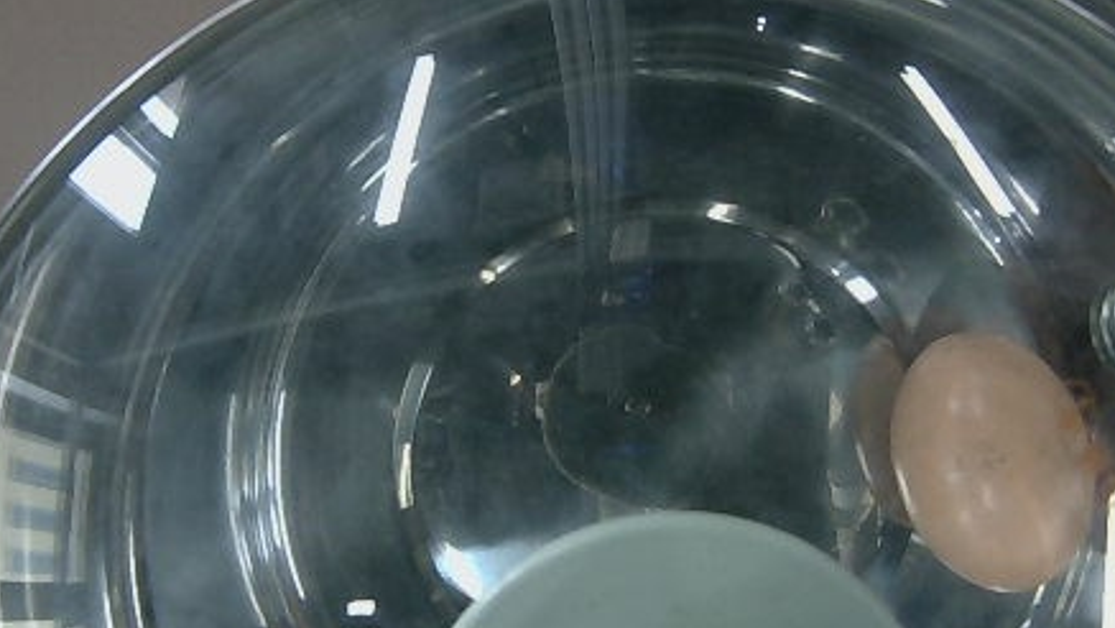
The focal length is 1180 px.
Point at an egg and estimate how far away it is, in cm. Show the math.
Pixel: (996, 463)
Endpoints: (934, 342), (1051, 577)
Size in the image = sqrt((1051 - 934)^2 + (577 - 342)^2) = 263 px
Real size: about 5.7 cm
Depth = focal length * real size / size in the image = 1180 * 5.7 / 263 = 25.6 cm
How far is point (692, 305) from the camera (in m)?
0.282
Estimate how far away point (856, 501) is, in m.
0.284
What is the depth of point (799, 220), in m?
0.271
